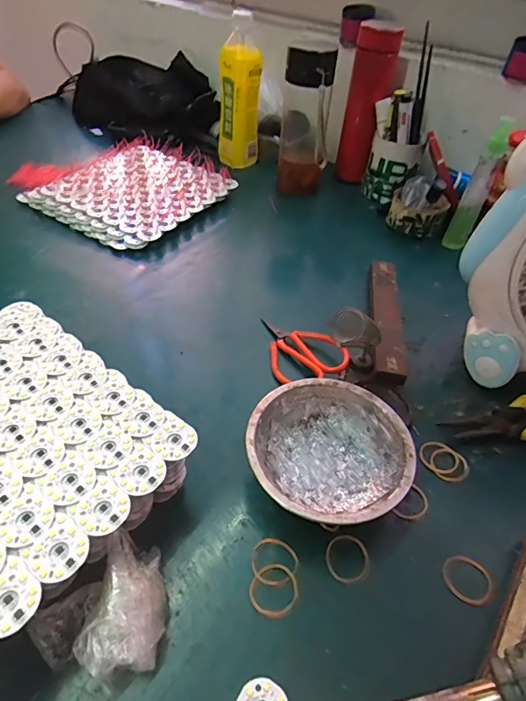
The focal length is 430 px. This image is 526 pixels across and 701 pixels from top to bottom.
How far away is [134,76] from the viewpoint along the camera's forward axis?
0.848m

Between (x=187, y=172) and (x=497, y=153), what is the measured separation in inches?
17.22

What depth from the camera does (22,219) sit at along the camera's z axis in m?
0.594

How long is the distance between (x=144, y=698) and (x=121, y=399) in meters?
0.184

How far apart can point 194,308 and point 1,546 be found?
313mm

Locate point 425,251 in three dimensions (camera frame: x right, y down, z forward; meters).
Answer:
(0.231, -0.141, 0.612)

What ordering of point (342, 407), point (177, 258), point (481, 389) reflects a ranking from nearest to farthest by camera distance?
1. point (342, 407)
2. point (481, 389)
3. point (177, 258)

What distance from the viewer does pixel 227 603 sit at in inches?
11.33

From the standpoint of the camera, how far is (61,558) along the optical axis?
23.8cm

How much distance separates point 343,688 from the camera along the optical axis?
0.852 feet

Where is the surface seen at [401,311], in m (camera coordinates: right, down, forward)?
(0.162, -0.045, 0.502)

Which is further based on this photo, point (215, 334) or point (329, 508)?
point (215, 334)

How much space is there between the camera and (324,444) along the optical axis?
0.374 meters

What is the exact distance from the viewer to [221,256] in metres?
0.580

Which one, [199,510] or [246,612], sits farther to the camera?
[199,510]

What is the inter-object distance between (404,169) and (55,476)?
24.31 inches

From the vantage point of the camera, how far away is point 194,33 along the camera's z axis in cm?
84.0

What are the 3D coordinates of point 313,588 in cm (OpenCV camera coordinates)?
(3.5, 16.5, 29.8)

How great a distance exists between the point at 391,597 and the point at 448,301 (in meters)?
0.354

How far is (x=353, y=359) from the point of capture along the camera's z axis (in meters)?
0.429

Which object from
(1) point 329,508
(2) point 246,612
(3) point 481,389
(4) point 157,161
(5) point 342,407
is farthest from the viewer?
(4) point 157,161

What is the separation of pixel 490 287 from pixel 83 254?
46.8 centimetres

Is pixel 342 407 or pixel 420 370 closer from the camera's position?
pixel 342 407
